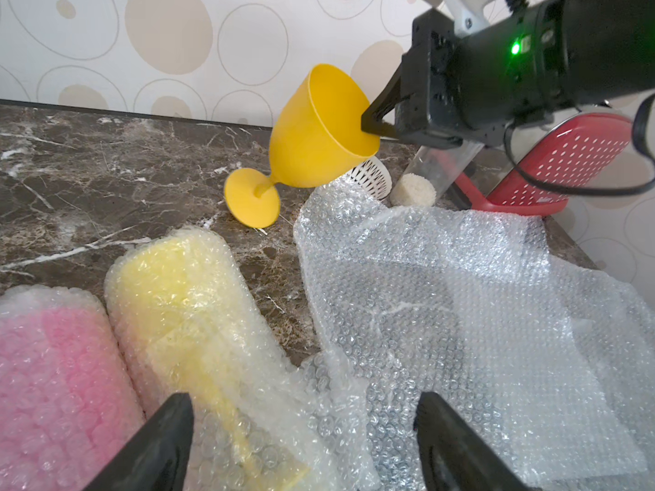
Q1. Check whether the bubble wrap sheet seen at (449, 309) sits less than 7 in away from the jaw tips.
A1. nope

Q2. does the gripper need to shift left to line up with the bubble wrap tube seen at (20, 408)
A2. yep

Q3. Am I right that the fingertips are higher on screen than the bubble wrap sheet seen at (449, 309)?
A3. nope

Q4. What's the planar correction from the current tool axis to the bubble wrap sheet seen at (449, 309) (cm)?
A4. right 18.6, then down 16.8

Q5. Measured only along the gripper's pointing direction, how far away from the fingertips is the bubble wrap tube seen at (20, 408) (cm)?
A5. 3.3

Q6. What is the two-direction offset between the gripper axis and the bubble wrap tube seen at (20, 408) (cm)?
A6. left 13.3, then down 4.6

